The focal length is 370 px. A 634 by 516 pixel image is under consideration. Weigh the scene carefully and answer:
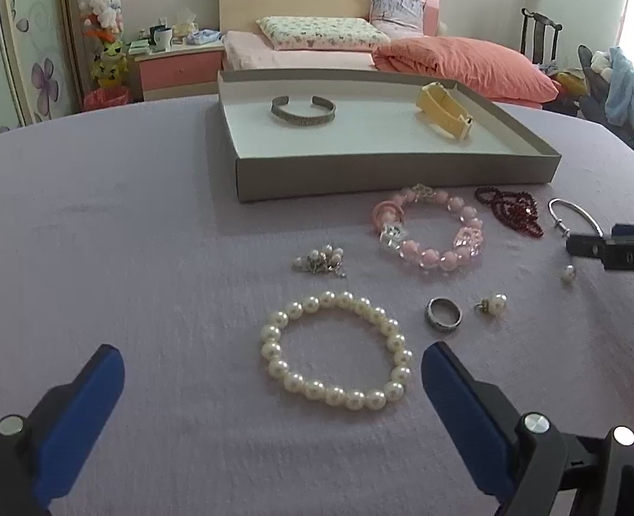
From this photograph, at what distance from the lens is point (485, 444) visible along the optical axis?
2.87 inches

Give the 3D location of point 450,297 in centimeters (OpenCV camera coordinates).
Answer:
(8.1, 2.4, 21.0)

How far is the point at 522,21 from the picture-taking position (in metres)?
2.367

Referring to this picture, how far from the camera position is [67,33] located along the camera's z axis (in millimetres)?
1388

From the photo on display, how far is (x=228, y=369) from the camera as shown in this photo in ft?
0.531

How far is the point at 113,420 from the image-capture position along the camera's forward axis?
0.437 feet

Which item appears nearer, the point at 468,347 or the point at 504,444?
the point at 504,444

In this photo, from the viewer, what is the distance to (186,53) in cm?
156.5

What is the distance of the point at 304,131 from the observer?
13.09 inches

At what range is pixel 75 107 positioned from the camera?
5.349ft

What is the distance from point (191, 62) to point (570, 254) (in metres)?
1.887

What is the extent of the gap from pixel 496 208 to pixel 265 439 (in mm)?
250

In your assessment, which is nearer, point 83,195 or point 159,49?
point 83,195

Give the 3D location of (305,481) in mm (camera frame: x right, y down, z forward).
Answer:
(-2, 91, 130)

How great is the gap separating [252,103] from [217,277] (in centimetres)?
24.9

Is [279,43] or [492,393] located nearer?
[492,393]

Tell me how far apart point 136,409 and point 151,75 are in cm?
191.5
